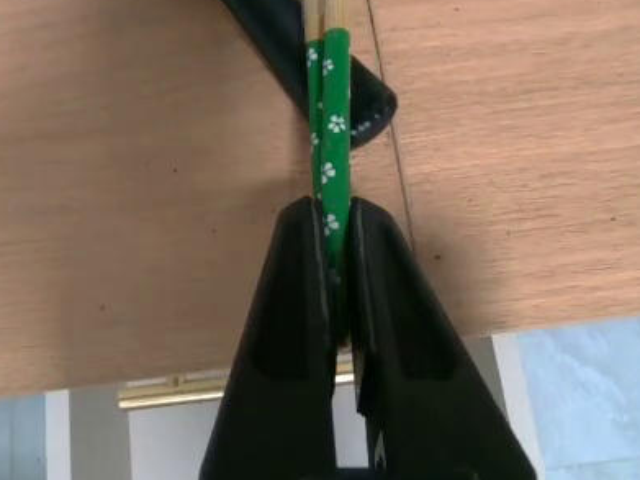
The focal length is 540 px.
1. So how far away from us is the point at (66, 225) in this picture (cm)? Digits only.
14.6
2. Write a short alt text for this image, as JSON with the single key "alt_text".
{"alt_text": "Black gripper jaws around green flower-patterned sticks over a wooden surface"}
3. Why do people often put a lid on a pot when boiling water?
A lid traps heat, so the water boils faster.
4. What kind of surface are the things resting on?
A light brown wooden surface
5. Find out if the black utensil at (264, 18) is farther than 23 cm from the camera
Nope.
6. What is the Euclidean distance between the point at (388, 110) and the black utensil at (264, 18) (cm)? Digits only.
4.3
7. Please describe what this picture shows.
A black two-jawed gripper is at a pair of green sticks with white flower patterns, above a wooden surface where a black, rounded-end object also lies.
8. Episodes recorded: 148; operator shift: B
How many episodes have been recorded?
148 episodes have been recorded.
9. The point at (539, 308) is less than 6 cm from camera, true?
Nope.
